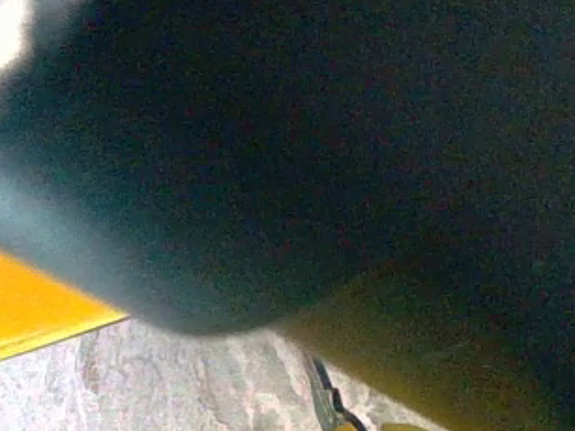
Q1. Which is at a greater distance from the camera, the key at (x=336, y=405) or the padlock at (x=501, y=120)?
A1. the key

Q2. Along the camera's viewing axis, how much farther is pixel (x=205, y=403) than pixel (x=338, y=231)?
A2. 4.8 inches

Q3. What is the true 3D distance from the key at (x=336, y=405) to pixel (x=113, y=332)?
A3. 4.1 inches

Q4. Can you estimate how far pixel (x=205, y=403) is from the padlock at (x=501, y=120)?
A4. 5.3 inches

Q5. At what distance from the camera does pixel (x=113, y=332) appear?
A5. 8.3 inches

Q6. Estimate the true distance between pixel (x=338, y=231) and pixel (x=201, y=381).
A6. 5.3 inches

